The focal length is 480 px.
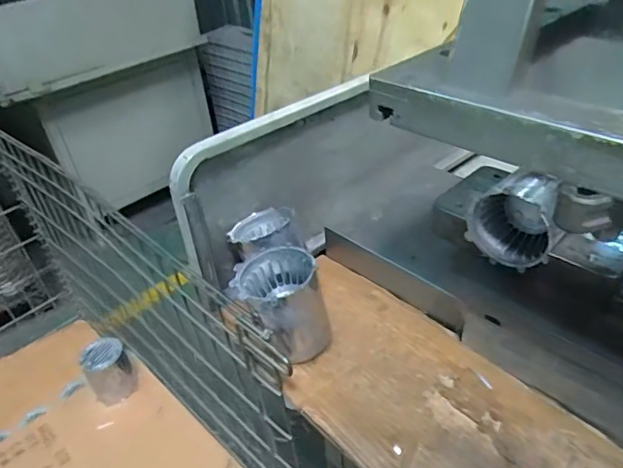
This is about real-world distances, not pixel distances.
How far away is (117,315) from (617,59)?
4.595 ft

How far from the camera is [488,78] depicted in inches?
14.77

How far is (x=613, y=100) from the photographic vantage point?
955 millimetres

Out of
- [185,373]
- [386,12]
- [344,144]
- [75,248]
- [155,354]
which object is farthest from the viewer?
[386,12]

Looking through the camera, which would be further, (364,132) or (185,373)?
(185,373)

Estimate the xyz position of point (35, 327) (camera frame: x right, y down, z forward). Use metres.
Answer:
(-0.937, 0.319, 1.642)

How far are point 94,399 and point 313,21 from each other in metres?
1.397

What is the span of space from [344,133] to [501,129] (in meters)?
0.409

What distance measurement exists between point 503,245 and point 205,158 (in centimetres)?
36.6

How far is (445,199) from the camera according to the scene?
0.601m

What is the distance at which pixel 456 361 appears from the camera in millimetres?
573

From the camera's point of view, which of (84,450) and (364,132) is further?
(84,450)

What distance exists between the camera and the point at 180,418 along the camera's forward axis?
3.189ft

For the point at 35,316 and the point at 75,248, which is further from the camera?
the point at 35,316

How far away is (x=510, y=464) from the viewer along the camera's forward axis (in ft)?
1.544

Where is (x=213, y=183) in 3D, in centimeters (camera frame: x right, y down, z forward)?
(-12.9, -6.6, 63.2)

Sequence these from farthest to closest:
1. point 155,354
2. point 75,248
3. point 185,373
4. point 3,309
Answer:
point 3,309
point 75,248
point 155,354
point 185,373

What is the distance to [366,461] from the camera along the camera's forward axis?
1.594 ft

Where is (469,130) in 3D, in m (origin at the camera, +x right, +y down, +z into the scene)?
(0.123, -0.080, 0.376)

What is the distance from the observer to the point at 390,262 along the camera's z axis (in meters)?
0.683

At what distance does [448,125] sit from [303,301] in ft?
0.818

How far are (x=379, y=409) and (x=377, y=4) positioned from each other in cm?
129.5

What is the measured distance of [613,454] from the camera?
18.58 inches
